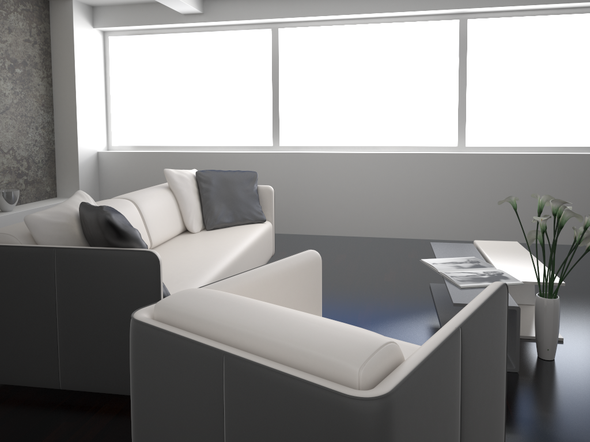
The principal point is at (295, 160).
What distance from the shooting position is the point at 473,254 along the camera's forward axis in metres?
3.28

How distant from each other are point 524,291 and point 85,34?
195 inches

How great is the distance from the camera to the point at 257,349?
1.13m

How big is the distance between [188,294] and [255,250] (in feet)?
7.29

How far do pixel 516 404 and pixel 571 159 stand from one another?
131 inches

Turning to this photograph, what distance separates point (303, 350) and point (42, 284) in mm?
1506

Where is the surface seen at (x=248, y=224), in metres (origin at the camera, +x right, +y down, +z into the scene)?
(-0.37, 0.50, 3.96)

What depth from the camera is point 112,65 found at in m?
5.99

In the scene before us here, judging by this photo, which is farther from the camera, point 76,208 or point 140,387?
point 76,208

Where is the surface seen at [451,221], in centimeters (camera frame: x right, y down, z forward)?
(155, 61, 504)

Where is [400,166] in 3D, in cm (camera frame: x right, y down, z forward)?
(106, 6, 511)

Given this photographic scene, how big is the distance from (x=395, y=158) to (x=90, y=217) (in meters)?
3.47

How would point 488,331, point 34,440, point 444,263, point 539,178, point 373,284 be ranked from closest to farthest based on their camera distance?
point 488,331, point 34,440, point 444,263, point 373,284, point 539,178

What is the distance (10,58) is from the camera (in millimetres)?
4878

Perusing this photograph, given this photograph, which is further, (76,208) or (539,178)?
(539,178)

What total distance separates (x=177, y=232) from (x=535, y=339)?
2.35m

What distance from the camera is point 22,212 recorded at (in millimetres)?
4663

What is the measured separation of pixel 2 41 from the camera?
4783 millimetres

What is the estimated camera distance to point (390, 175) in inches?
202

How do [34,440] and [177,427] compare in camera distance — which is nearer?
[177,427]

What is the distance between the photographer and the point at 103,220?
2.02m

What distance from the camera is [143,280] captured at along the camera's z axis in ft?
6.68

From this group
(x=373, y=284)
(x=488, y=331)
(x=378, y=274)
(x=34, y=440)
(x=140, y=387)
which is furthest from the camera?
(x=378, y=274)
